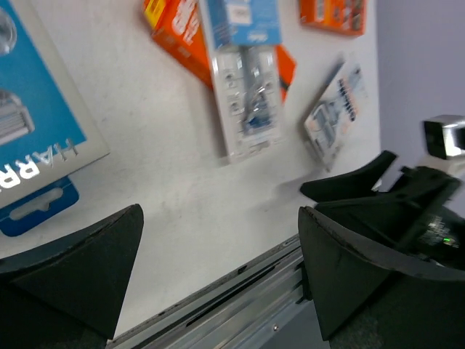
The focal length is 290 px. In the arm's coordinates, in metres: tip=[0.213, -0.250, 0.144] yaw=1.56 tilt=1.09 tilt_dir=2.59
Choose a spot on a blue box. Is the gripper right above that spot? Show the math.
Blue box: at (245, 22)
Spot straight below the gripper: (116, 193)
Offset right in the image ≈ 0.105 m
Offset up in the image ≈ 0.167 m
Image right, in the arm's axes = (cos(yaw), sin(yaw)) = (cos(1.56), sin(1.56)) = (0.011, 1.000)
Image up, in the arm's axes = (-sin(yaw), cos(yaw)) = (-1.000, 0.011)
Move = offset right × image right + offset up × image up = 0.105 × (0.011, 1.000) + 0.167 × (-1.000, 0.011) = (-0.166, 0.107) m
Goal = tip + move = (0.213, -0.250) + (-0.166, 0.107) = (0.047, -0.143) m
Length of the move = √((-0.166)² + 0.107²) = 0.197 m
Lined up (within 0.02 m)? 0.197 ≥ 0.02, so no
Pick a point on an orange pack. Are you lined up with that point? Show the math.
Orange pack: at (173, 19)
Spot straight below the gripper: (116, 193)
Offset right in the image ≈ 0.037 m
Offset up in the image ≈ 0.152 m
Image right, in the arm's axes = (cos(yaw), sin(yaw)) = (cos(1.56), sin(1.56)) = (0.011, 1.000)
Image up, in the arm's axes = (-sin(yaw), cos(yaw)) = (-1.000, 0.011)
Move = offset right × image right + offset up × image up = 0.037 × (0.011, 1.000) + 0.152 × (-1.000, 0.011) = (-0.152, 0.039) m
Goal = tip + move = (0.213, -0.250) + (-0.152, 0.039) = (0.061, -0.211) m
Length of the move = √((-0.152)² + 0.039²) = 0.157 m
Lined up (within 0.02 m)? 0.157 ≥ 0.02, so no
